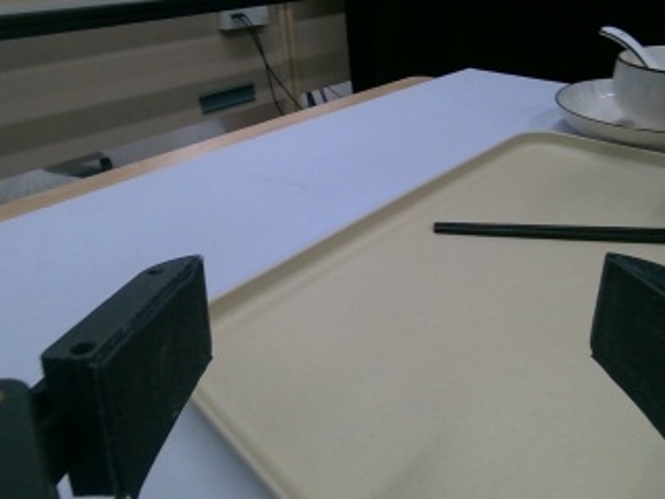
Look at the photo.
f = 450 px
quick q: the tray near (431, 396) under 0.3m from the cam? Answer: Yep
Does the chopsticks near (616, 235) fall at a range of less than 0.2m from the camera? Answer: Nope
Which is the more distant of the point at (119, 57) and the point at (630, 202)? Answer: point at (119, 57)
How far into the scene is the point at (210, 184), counting from the camera in metres? Number only. Answer: 0.392
Say which is more distant from the camera: the point at (549, 339) or the point at (173, 125). Answer: point at (173, 125)
Let me know the depth of the point at (233, 396). I need it in metres. Number only. Answer: 0.199
